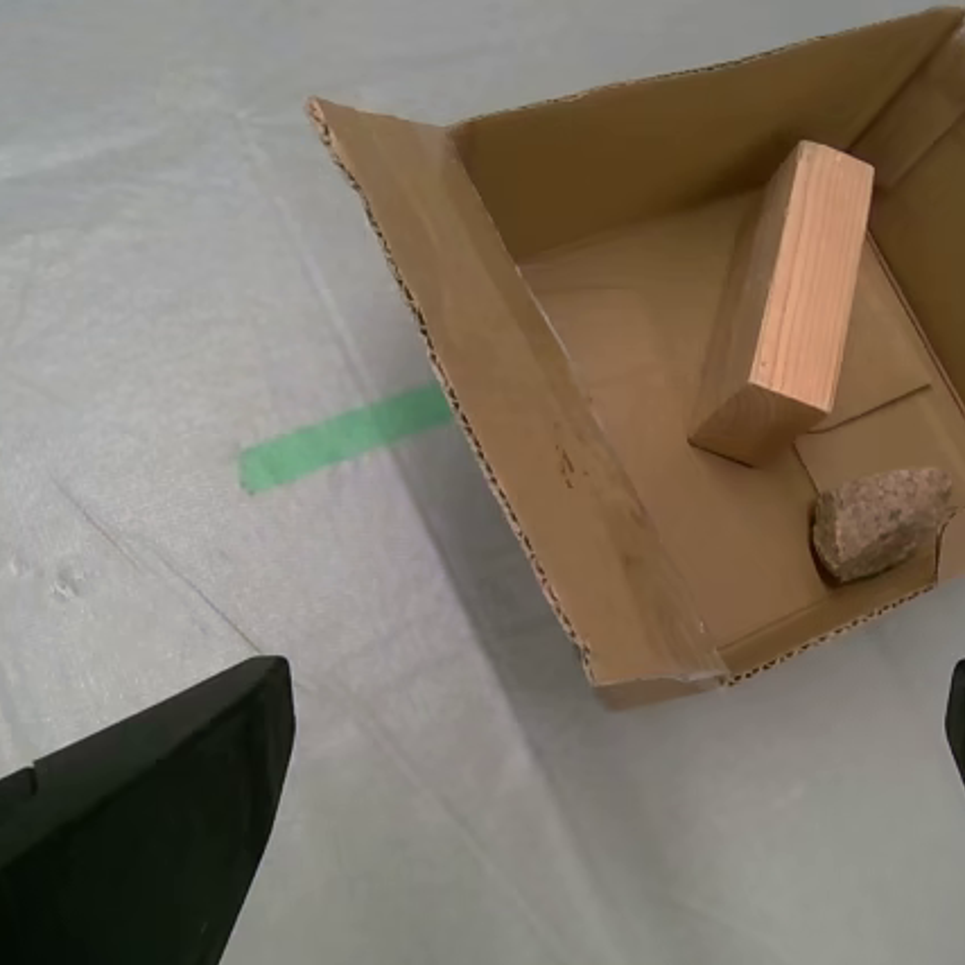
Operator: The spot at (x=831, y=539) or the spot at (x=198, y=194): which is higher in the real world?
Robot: the spot at (x=831, y=539)
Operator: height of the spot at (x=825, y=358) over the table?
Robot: 71 mm
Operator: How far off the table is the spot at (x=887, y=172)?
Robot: 42 mm
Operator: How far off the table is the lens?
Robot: 353 mm
